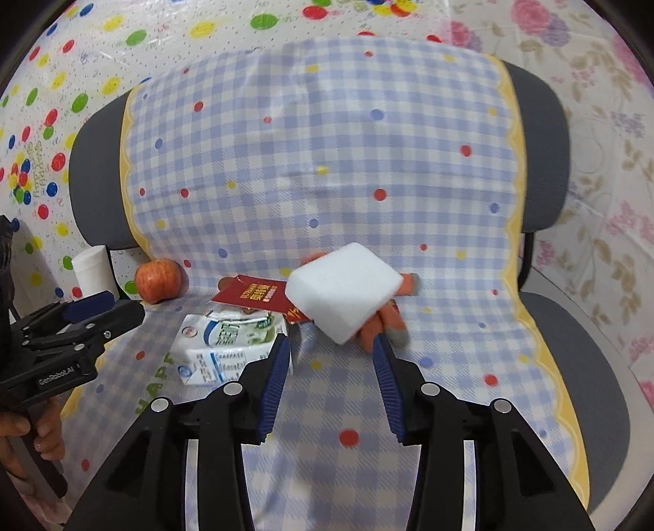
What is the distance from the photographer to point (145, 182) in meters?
0.271

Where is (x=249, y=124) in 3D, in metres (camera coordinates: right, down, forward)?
(-0.095, -0.182, 0.247)

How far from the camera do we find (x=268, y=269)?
1.136 feet

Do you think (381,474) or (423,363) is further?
(423,363)

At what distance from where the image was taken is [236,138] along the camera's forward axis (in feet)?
0.824

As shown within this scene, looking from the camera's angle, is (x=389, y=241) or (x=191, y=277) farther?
(x=191, y=277)

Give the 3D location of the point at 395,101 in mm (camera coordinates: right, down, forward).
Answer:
(79, -212, 239)

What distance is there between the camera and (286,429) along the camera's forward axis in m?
0.170

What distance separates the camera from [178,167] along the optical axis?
0.862 feet

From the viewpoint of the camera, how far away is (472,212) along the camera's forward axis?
0.936 ft

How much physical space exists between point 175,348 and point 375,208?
267mm

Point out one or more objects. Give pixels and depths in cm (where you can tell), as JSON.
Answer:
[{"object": "grey mesh chair", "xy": [543, 155]}, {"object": "glossy carton", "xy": [229, 343], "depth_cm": 19.7}]

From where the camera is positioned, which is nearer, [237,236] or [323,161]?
[323,161]

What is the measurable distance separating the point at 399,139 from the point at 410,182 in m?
0.055

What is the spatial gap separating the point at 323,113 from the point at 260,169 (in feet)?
0.331

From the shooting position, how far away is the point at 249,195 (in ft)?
0.933

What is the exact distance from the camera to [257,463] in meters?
0.146

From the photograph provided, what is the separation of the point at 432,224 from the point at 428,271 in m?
0.066
